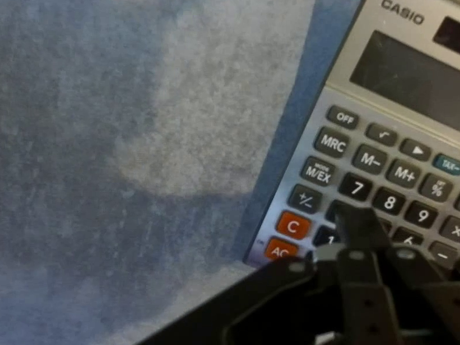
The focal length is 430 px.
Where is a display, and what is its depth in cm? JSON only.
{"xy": [399, 73], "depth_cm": 18.2}
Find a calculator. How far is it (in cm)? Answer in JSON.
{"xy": [453, 89], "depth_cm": 18.5}
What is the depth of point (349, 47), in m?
0.18
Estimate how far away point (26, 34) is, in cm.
18.6
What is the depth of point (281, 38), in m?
0.19
